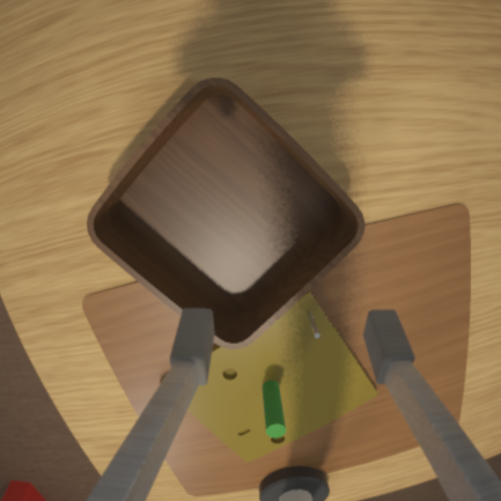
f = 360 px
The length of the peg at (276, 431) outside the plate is 59mm.
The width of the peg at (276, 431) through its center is 17mm.
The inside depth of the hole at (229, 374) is 6mm.
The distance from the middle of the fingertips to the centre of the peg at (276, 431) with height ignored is 167mm.
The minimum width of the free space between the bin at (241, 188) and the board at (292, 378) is 11mm.
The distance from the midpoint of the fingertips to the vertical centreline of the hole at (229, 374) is 152mm.
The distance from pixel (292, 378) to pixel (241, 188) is 183mm.
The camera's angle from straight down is 18°.
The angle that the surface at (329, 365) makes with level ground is 0°.
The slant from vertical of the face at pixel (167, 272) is 0°.
